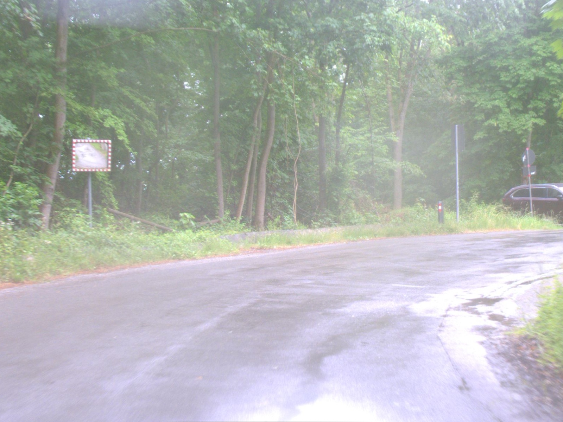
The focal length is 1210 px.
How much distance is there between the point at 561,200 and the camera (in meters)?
47.9

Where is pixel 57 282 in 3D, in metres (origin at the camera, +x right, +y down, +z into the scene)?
(-3.38, 1.07, 18.10)

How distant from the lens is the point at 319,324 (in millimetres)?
13850

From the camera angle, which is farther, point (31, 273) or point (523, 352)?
point (31, 273)

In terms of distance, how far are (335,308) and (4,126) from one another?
61.4 ft

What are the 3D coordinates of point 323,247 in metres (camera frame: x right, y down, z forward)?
(1.02, 0.87, 29.41)

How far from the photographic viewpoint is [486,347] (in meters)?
12.2

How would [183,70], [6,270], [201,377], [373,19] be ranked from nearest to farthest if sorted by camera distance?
1. [201,377]
2. [6,270]
3. [373,19]
4. [183,70]

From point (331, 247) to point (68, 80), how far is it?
9169mm

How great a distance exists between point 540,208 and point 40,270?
93.2 ft

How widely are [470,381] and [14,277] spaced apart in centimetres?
982

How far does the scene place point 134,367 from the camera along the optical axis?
1027cm

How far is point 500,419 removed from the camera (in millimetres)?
8190

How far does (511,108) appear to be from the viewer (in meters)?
60.7

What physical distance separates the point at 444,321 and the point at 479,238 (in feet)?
60.1

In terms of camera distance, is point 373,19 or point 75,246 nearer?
point 75,246

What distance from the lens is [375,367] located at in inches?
418

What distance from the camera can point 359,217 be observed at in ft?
126

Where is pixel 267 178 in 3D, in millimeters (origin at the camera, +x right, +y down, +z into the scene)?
(-496, -1128, 42007)

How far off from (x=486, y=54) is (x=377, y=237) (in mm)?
32465

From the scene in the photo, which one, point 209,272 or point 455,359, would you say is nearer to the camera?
point 455,359

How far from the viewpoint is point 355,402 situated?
28.8 feet

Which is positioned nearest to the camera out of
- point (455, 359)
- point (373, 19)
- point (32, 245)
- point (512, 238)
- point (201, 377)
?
point (201, 377)
